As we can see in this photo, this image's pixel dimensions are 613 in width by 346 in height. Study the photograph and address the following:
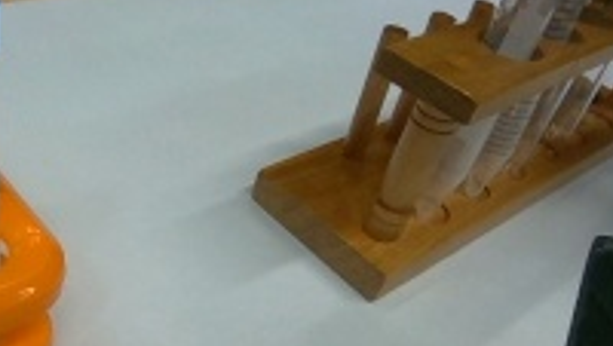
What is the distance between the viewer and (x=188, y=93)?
13.03 inches

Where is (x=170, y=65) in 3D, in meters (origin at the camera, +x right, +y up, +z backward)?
(-0.072, 0.056, -0.348)

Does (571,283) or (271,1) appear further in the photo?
(271,1)

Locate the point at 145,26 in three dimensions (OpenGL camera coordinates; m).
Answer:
(-0.092, 0.084, -0.377)

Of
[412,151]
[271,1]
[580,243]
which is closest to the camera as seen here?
[412,151]

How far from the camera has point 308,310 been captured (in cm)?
23.7

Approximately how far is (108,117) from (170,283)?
0.103 m

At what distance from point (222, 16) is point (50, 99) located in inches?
5.66

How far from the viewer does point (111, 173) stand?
0.267 m

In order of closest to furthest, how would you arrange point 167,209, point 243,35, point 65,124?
1. point 167,209
2. point 65,124
3. point 243,35

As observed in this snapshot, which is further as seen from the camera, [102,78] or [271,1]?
[271,1]

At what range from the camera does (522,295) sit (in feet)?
0.906

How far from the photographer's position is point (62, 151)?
269 millimetres

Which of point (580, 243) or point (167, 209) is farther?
point (580, 243)

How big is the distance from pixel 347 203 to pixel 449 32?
73 mm

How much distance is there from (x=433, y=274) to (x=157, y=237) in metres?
0.109

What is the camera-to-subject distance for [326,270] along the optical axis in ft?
0.841

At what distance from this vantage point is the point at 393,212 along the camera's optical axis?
9.75 inches

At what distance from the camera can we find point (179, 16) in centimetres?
39.6

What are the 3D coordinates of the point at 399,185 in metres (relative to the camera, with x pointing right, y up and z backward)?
(0.031, -0.005, -0.242)

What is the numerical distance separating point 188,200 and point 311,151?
5.7cm

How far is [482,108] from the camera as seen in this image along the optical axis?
207 millimetres

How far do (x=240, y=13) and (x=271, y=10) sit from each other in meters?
0.023
